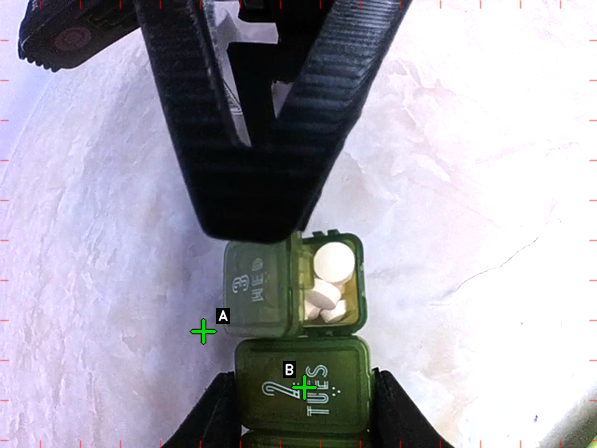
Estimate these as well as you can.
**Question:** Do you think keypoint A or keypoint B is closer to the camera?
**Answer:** Going with keypoint B.

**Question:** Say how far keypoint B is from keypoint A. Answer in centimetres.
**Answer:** ~7.7 centimeters

